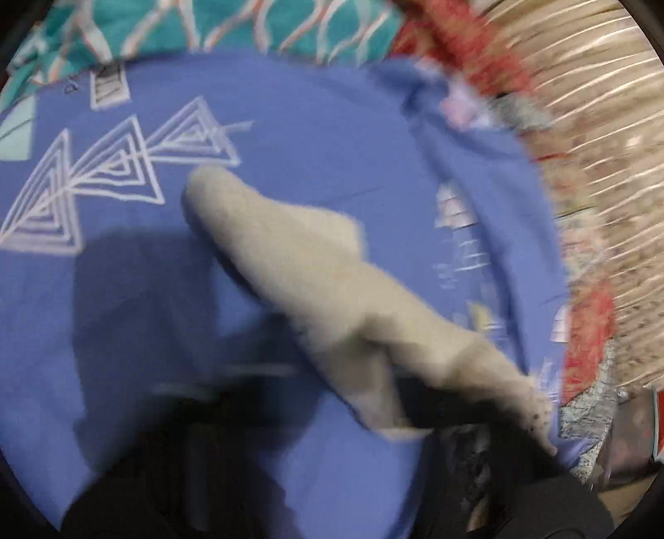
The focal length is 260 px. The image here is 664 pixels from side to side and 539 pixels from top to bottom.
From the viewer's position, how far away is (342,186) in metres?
0.214

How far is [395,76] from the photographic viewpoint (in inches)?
13.41

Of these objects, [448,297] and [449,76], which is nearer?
[448,297]

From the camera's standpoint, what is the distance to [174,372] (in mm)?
103

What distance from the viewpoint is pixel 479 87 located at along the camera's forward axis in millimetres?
362

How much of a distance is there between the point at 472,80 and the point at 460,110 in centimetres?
10.6

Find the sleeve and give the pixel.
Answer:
(291, 265)

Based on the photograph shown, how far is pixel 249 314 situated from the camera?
13.6 centimetres

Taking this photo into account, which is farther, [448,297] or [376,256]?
[448,297]

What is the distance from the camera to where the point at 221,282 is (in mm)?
135

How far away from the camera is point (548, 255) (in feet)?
1.115

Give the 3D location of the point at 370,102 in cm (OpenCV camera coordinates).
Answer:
(5.0, -23.0, 31.1)

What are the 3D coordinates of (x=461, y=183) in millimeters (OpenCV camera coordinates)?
(191, -123, 344)

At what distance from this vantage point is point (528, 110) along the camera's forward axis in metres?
0.355

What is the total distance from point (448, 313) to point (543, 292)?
26.0cm

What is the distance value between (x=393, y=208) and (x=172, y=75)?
262 mm

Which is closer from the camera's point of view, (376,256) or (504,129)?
(376,256)

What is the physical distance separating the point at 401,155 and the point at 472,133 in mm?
186
